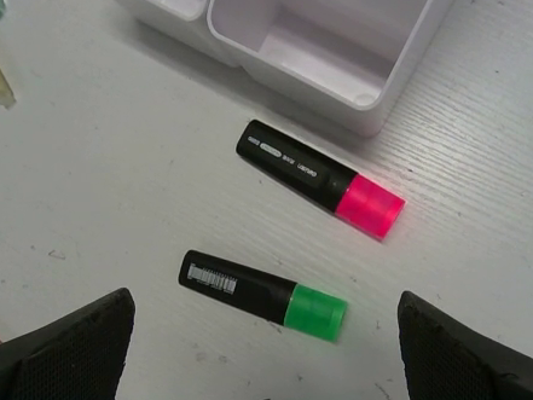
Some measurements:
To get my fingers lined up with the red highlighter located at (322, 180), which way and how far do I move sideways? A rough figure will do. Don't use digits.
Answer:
Right one inch.
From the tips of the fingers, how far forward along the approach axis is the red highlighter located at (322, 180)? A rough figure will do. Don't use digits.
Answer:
Five inches.
